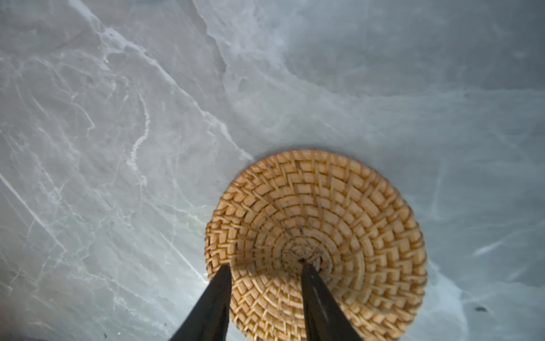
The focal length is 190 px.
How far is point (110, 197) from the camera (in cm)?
12.2
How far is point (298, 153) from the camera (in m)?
0.094
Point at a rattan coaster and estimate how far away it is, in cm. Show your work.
Pixel: (309, 206)
Endpoints: (205, 245), (424, 245)
Span in the image = 424 − 205 = 219 px
Real span ≈ 10.8 cm
Distance from the camera = focal length × real span / span in the image = 190 × 10.8 / 219 = 9.4 cm
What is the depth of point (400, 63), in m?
0.085
